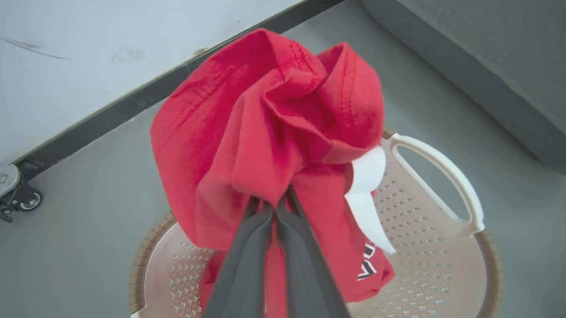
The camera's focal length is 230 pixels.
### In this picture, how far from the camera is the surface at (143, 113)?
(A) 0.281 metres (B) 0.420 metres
(B) 0.420 metres

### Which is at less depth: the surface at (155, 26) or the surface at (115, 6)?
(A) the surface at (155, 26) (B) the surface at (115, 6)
(B) the surface at (115, 6)

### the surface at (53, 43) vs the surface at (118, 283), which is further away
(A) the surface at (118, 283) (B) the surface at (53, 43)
(A) the surface at (118, 283)

